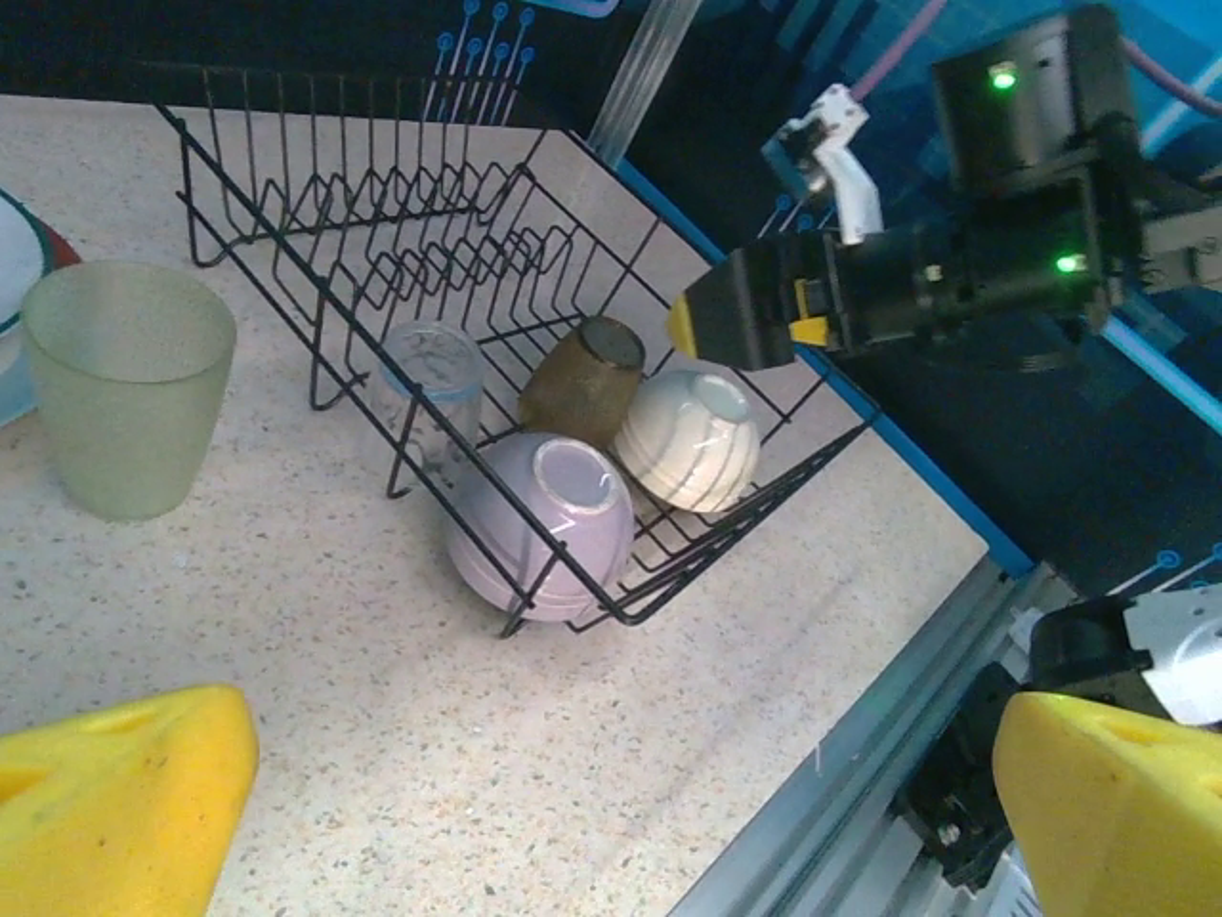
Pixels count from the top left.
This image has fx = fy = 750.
<question>From this vantage point, how far off is the white bowl at (690,438)?</question>
<answer>51.1 centimeters</answer>
<question>Tell me which of the brown cup at (579,392) and the dish rack at (375,220) is more distant from the lens.</question>
<answer>the dish rack</answer>
<question>Measure the white bowl at (690,438) to the dish rack at (375,220), straight line.</question>
<answer>32.2 centimeters</answer>
<question>What would a ruler say the frosted tumbler at (128,342) is, lengthwise?</question>
<answer>12.6 centimeters</answer>
